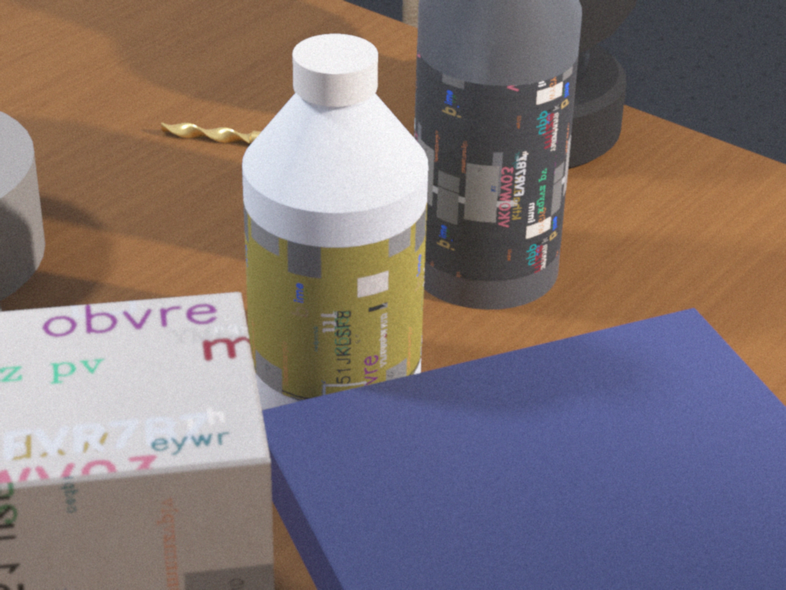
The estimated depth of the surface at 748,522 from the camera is 588 mm.
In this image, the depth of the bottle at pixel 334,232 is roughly 607 mm.
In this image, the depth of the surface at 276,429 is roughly 624 mm.
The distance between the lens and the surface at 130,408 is 327 mm.
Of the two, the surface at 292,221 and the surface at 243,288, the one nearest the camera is the surface at 292,221.
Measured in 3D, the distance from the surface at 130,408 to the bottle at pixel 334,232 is 285 mm.
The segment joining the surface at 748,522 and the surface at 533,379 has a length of 104 mm.
